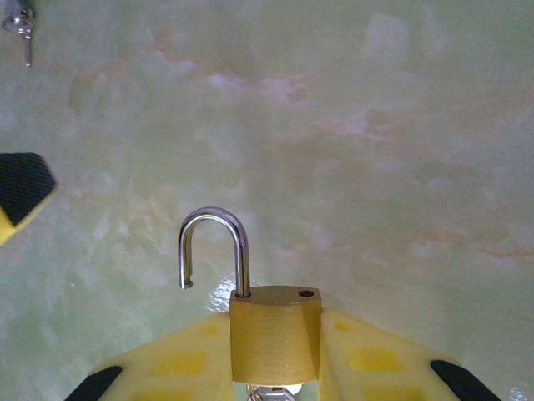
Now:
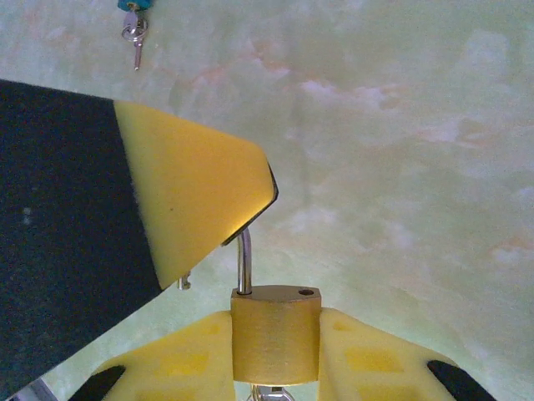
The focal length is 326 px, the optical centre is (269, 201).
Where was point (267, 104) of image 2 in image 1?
[174, 102]
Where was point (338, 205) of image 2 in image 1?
[255, 208]
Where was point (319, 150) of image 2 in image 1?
[232, 150]
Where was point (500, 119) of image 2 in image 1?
[406, 109]
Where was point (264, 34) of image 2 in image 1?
[164, 23]
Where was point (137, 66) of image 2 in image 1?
[28, 62]
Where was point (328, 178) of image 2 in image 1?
[243, 179]
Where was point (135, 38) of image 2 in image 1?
[21, 30]
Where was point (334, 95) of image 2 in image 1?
[241, 89]
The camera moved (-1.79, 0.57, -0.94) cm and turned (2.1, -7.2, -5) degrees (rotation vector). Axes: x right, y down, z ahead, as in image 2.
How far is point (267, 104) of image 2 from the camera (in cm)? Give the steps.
In image 1: (174, 102)
Lens distortion: small
Corrected for the turn = (174, 102) rotated by (-2.1, 7.2, 5) degrees = (226, 111)
Parallax in x = 226 - 267 = -41 px
Pixels from centre = 226 - 269 = -43 px
Depth = (focal length * move right - pixels from centre * move ahead) / parallax = (326 * (-1.79) - (-43) * (-0.94)) / (-41) = (-583.54 - 40.42) / (-41) = -623.96 / (-41) = 15.2 cm
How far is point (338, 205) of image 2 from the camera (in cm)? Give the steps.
In image 1: (255, 208)
Lens distortion: small
Corrected for the turn = (255, 208) rotated by (-2.1, 7.2, 5) degrees = (295, 221)
Parallax in x = 295 - 338 = -43 px
Pixels from centre = 295 - 269 = 26 px
Depth = (focal length * move right - pixels from centre * move ahead) / parallax = (326 * (-1.79) - 26 * (-0.94)) / (-43) = (-583.54 - (-24.44)) / (-43) = -559.1 / (-43) = 13.0 cm
